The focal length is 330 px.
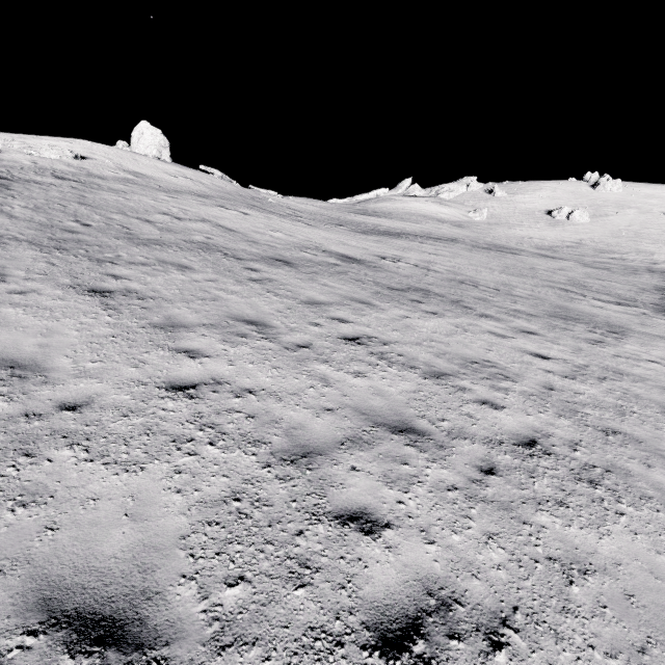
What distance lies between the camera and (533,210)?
7694cm

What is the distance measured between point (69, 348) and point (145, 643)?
470cm

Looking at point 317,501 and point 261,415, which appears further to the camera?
point 261,415

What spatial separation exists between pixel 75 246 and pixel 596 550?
13185 mm

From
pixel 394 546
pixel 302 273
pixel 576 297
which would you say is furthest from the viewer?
pixel 576 297

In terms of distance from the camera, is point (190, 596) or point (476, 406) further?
point (476, 406)

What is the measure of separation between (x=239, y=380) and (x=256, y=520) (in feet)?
8.49

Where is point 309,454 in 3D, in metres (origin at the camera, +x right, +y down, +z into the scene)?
(-0.32, 1.66, 4.52)

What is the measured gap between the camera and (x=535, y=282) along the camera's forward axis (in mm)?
20000

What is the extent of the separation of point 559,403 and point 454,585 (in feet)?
18.2

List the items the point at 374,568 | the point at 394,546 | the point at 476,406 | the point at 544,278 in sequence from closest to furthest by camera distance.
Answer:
the point at 374,568 < the point at 394,546 < the point at 476,406 < the point at 544,278

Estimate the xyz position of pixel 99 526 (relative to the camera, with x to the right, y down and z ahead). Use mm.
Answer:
(-2207, 1834, 3146)

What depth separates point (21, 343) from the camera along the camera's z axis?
17.6 feet

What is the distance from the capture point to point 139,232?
41.0 feet

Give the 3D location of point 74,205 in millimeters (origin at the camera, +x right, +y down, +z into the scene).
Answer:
(-10823, -5335, 13938)

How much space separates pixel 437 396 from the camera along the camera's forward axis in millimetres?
6578

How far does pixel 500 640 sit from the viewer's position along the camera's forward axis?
2941 millimetres

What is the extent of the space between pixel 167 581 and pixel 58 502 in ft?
4.64

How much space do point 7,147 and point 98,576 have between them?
3361cm

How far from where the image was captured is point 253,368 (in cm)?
612

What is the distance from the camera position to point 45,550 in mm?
2881

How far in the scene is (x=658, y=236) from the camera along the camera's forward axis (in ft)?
212

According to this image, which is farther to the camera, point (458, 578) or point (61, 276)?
point (61, 276)
